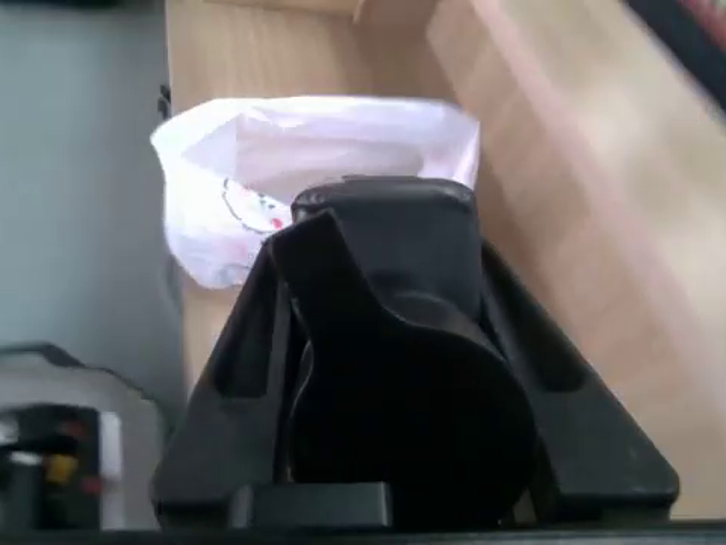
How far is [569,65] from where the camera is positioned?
0.514 m

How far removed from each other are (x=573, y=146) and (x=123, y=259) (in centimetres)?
119.2

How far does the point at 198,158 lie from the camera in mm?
523

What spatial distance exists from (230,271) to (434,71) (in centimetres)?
60.9

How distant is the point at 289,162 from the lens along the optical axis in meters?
0.589

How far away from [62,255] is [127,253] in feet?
0.517

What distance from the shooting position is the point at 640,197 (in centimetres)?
42.4

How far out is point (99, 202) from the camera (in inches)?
53.40

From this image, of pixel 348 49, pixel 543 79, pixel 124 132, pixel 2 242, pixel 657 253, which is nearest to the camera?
pixel 657 253

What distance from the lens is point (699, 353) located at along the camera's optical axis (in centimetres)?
34.0

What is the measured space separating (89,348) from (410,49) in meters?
0.976

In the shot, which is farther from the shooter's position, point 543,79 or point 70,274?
point 70,274

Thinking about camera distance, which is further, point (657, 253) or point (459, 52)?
point (459, 52)

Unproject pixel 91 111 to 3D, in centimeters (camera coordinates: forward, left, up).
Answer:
(152.6, 86.4, 51.4)

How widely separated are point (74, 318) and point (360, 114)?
97.3cm

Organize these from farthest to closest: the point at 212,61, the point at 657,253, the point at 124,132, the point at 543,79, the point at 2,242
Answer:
the point at 124,132
the point at 2,242
the point at 212,61
the point at 543,79
the point at 657,253

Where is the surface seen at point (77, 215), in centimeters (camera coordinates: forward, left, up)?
(131.2, 78.0, 15.5)

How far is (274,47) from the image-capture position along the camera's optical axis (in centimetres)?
82.0

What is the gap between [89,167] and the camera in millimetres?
1407

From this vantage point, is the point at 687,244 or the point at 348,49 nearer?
the point at 687,244

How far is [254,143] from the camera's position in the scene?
55.9 cm

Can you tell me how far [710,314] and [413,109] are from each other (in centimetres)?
34.8

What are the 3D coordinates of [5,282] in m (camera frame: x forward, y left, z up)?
(1.150, 0.869, -0.024)
